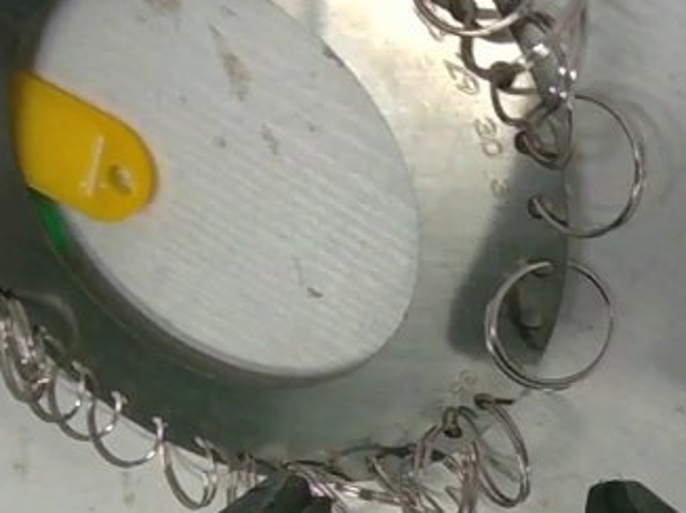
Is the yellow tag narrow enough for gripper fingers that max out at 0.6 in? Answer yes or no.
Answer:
No.
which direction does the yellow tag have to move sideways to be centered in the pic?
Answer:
Right.
